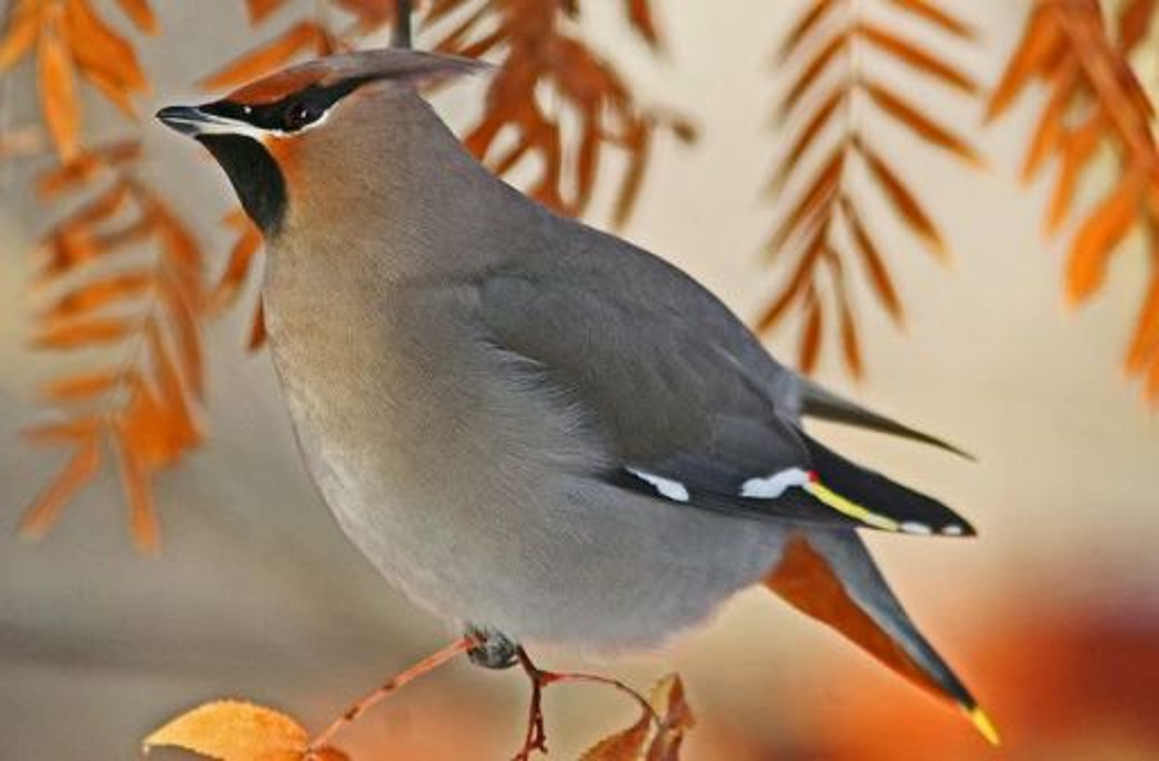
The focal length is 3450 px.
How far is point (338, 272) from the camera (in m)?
0.596
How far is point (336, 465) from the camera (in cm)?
60.6
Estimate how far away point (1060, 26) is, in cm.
65.3
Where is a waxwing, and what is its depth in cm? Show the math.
Pixel: (539, 390)
Endpoints: (166, 112), (994, 737)
Size in the image = √((994 − 166)² + (737 − 112)²) = 1037 px
Real size ≈ 18.5 cm
Distance from the camera = focal length × real size ÷ size in the image = 3450 × 18.5 ÷ 1037 = 61.5 cm
